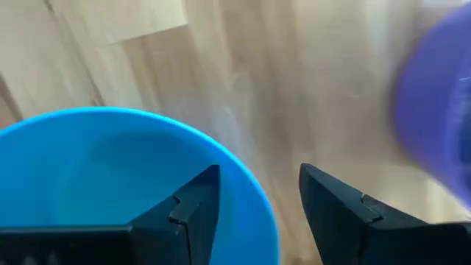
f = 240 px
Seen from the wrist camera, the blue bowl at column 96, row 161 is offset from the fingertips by 8 cm left.
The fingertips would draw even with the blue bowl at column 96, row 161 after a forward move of 1 cm.
